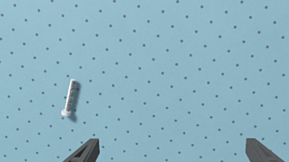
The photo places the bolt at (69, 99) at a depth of twenty-five centimetres.
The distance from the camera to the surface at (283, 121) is twenty-three centimetres.
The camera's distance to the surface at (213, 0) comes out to twenty-two centimetres.
